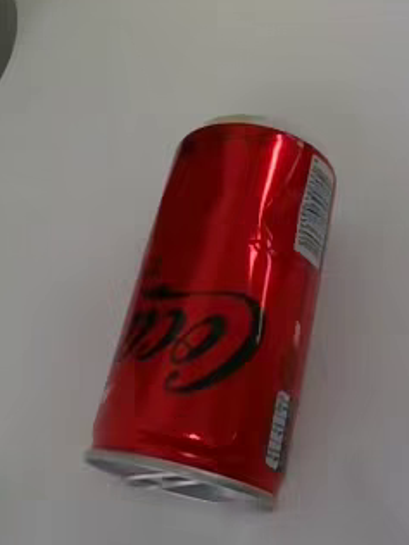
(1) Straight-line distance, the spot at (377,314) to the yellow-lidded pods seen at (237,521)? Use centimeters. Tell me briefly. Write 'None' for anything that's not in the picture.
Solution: None
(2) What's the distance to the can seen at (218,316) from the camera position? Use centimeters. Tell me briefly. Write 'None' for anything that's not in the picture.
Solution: About 17.3 centimetres.
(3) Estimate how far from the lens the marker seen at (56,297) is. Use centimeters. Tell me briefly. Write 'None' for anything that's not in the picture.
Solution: None
